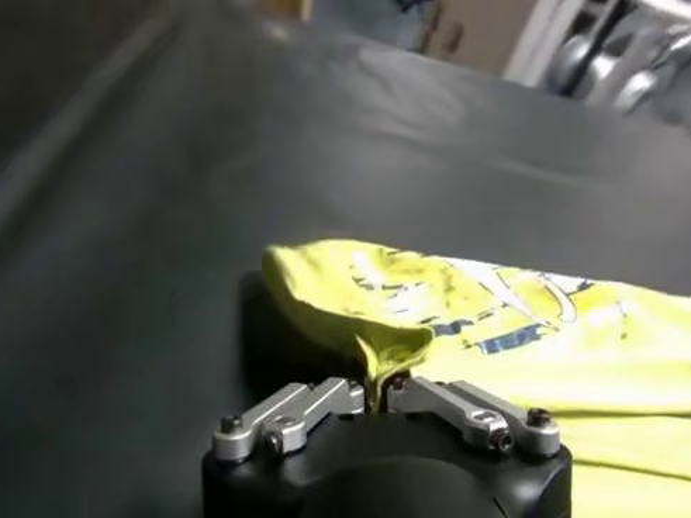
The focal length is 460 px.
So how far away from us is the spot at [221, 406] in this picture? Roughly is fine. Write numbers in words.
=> twenty-two centimetres
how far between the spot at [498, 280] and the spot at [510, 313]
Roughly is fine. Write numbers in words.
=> three centimetres
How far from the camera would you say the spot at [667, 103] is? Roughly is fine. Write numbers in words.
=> three hundred fifteen centimetres
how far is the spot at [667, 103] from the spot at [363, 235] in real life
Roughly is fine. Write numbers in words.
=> three hundred seventy-five centimetres
